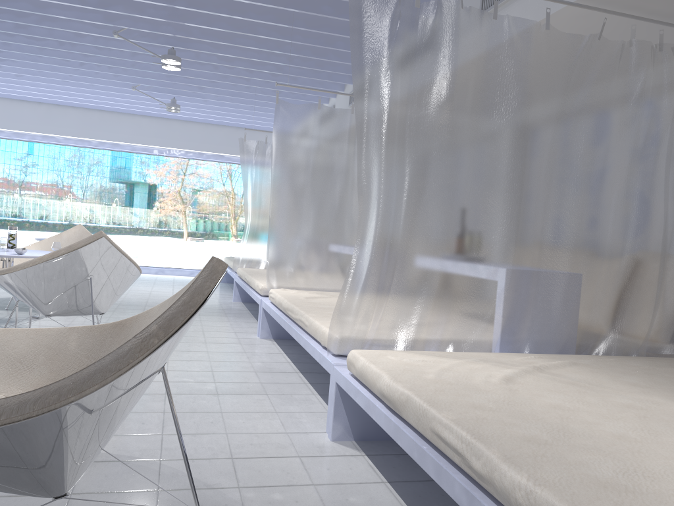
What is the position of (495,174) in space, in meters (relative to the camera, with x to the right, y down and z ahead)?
(0.70, -0.35, 2.58)

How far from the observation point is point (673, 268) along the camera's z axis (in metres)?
2.91

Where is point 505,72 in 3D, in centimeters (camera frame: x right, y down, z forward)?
(74, -79, 257)

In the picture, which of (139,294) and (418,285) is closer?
(418,285)

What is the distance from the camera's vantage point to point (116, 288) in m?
3.75

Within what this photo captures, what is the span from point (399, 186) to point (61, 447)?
1.69m

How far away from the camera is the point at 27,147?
10188 mm

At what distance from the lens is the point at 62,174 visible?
10.4 m

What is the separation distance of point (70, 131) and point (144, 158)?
6.65ft

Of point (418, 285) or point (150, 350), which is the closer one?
point (150, 350)

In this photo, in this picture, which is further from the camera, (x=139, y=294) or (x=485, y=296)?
(x=139, y=294)

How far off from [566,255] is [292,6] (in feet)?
9.01

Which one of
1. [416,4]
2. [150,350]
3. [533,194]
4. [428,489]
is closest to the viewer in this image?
[150,350]

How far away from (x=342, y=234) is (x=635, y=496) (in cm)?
374

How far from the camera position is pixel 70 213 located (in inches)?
410

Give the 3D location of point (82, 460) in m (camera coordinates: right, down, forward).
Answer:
(-0.55, 0.45, 1.27)

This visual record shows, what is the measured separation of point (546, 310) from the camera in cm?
272

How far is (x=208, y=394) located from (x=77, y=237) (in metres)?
3.30

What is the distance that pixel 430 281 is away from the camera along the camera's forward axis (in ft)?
8.22

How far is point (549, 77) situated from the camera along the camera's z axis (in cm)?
264

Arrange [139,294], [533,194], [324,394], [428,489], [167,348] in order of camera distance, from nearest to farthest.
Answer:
[167,348]
[428,489]
[533,194]
[324,394]
[139,294]

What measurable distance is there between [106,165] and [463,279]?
939 centimetres

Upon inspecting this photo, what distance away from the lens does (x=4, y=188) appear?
33.2 ft
